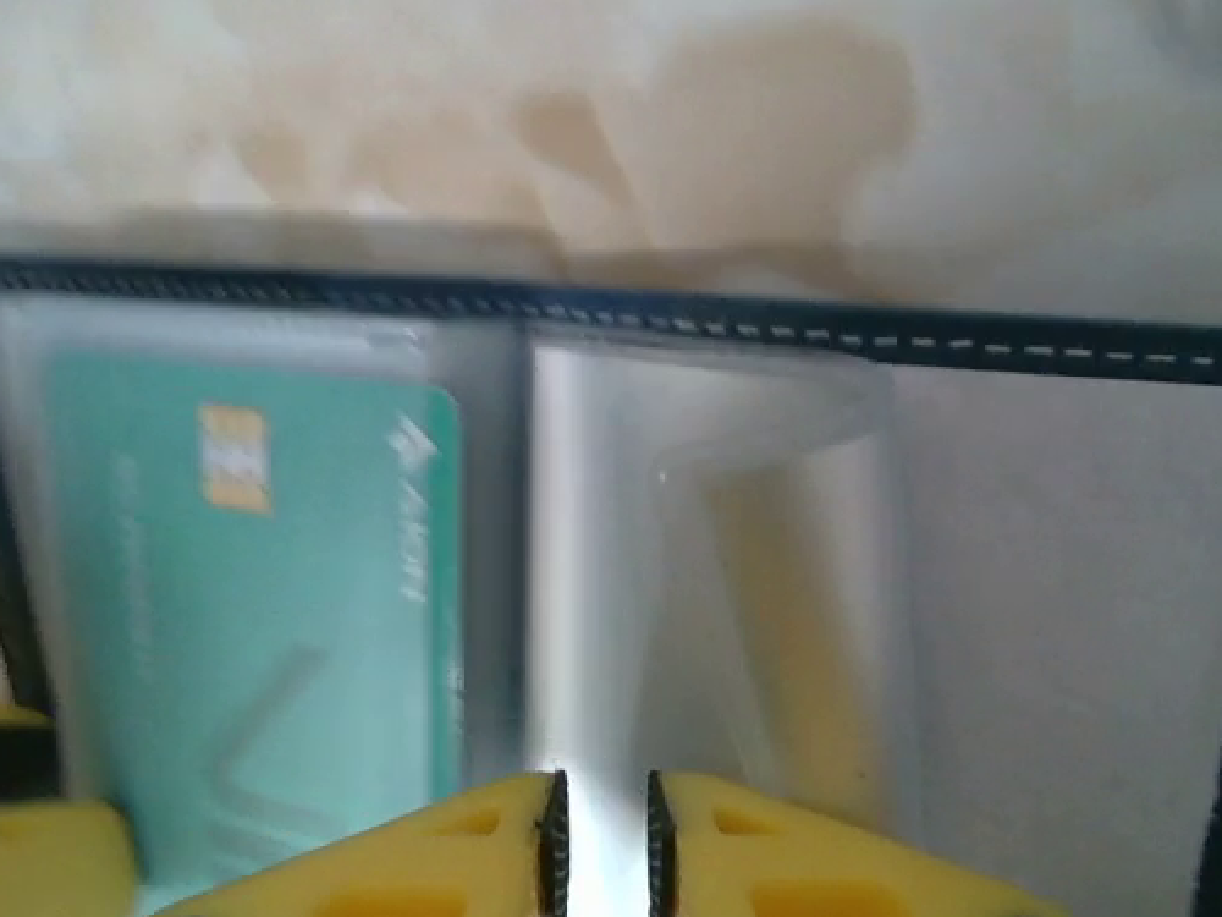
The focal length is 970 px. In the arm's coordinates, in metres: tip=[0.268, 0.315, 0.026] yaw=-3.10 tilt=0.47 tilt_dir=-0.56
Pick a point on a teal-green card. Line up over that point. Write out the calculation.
Teal-green card: at (257, 524)
Going straight down, the gripper lands at: (647, 768)
Error right in the picture ≈ -0.039 m
Error up in the picture ≈ 0.027 m
Picture right, in the arm's axes = (cos(yaw), sin(yaw)) = (cos(-3.10), sin(-3.10)) = (-0.999, -0.042)
Picture up, in the arm's axes = (-sin(yaw), cos(yaw)) = (0.042, -0.999)
Move = error right × picture right + error up × picture up = -0.039 × (-0.999, -0.042) + 0.027 × (0.042, -0.999) = (0.040, -0.025) m
Target = tip + move = (0.268, 0.315) + (0.040, -0.025) = (0.308, 0.290) m
Distance to move = √(0.040² + (-0.025)²) = 0.047 m
Lined up to begin with (within 0.02 m)? 0.047 ≥ 0.02, so no
